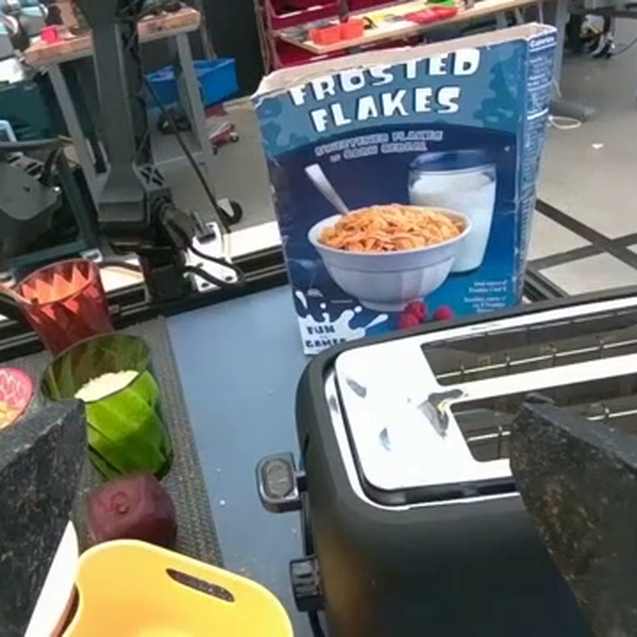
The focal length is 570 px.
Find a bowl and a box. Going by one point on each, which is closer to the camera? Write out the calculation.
Bowl: pixel (390, 280), depth ≈ 48.9 cm
Box: pixel (402, 130), depth ≈ 42.1 cm
Compare the depths: 42.1 < 48.9
Answer: box
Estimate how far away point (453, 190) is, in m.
0.437
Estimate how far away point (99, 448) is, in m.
0.442
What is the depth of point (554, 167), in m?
2.634
